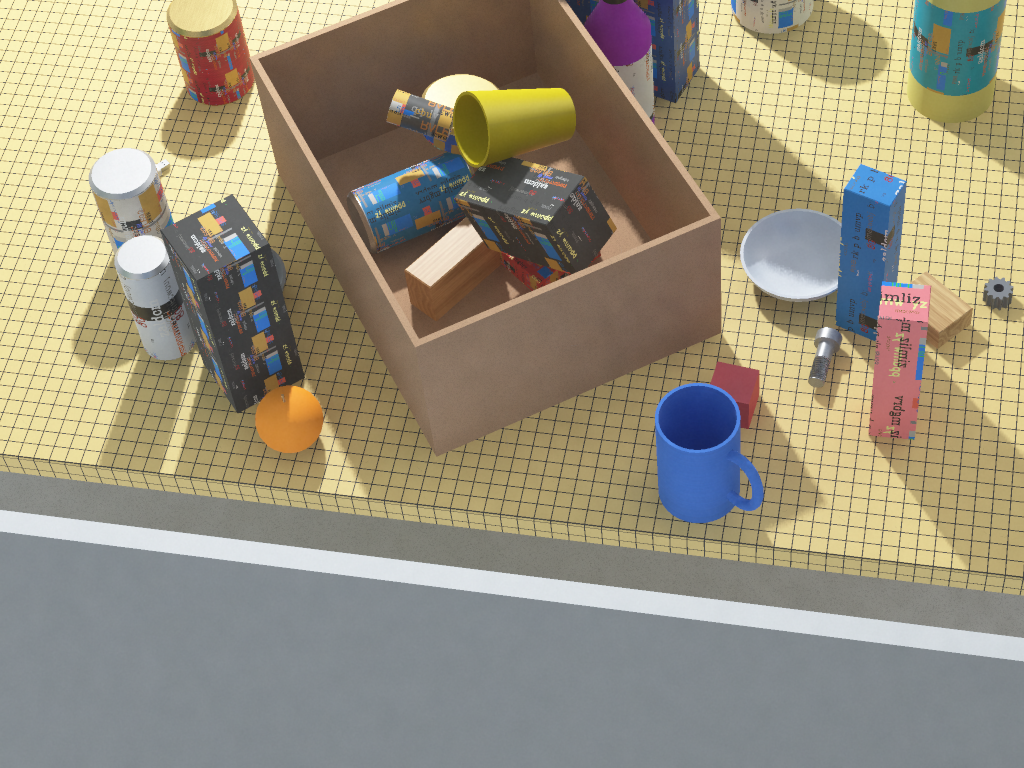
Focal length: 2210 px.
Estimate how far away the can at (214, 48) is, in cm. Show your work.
True span: about 7.1 cm
Endpoints: (178, 57), (245, 41)
Span in pixels = sqrt((245 - 178)^2 + (57 - 41)^2) = 69 px
Distance = focal length * true span / span in pixels = 2210 * 7.1 / 69 = 227.4 cm
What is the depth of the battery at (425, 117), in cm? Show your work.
True span: about 6.2 cm
Endpoints: (390, 105), (452, 126)
Span in pixels = sqrt((452 - 390)^2 + (126 - 105)^2) = 65 px
Distance = focal length * true span / span in pixels = 2210 * 6.2 / 65 = 210.8 cm
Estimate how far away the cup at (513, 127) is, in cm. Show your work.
True span: about 11.5 cm
Endpoints: (454, 130), (575, 124)
Span in pixels = sqrt((575 - 454)^2 + (130 - 124)^2) = 121 px
Distance = focal length * true span / span in pixels = 2210 * 11.5 / 121 = 210.0 cm
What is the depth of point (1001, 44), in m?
2.304
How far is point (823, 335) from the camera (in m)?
2.072
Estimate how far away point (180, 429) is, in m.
2.098
